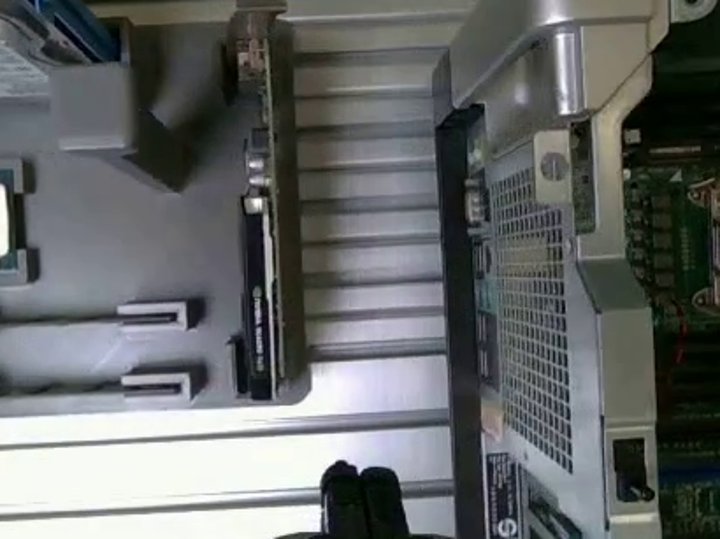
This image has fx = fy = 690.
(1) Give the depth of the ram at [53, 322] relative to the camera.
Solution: around 13.8 in
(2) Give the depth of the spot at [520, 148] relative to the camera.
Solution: around 11.0 in
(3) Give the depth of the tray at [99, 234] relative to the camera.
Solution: around 14.1 in
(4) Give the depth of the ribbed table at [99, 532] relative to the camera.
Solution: around 14.4 in
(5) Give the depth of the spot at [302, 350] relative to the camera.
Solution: around 14.7 in
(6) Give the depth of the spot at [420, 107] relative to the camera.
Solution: around 15.0 in
